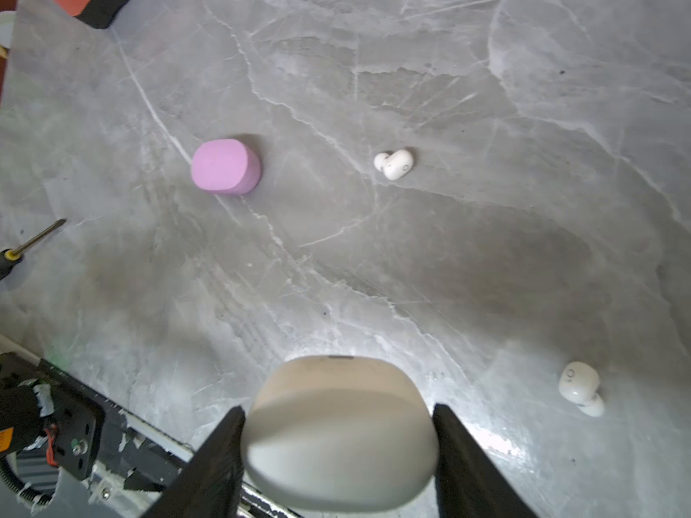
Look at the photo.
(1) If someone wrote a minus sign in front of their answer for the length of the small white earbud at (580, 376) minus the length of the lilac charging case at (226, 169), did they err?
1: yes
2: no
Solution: 2
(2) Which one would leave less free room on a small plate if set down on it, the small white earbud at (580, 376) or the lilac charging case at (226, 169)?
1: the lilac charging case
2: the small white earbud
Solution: 1
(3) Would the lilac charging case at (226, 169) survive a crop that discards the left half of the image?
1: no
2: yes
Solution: 1
